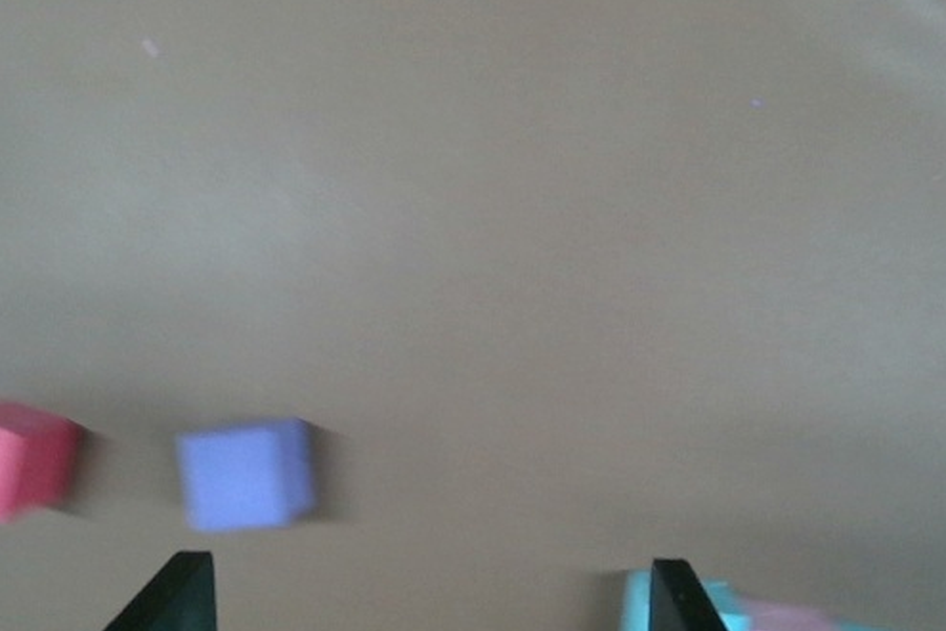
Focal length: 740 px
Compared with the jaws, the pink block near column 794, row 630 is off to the right.
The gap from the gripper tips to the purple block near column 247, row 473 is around 13 in.
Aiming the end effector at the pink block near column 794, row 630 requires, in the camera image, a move down.
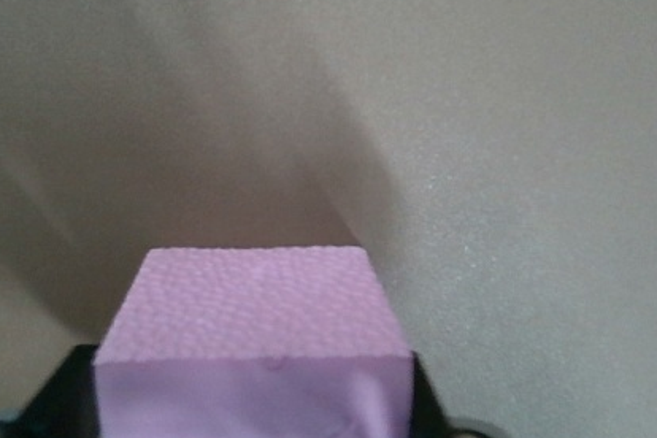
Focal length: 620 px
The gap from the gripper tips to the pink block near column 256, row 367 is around 2 in.
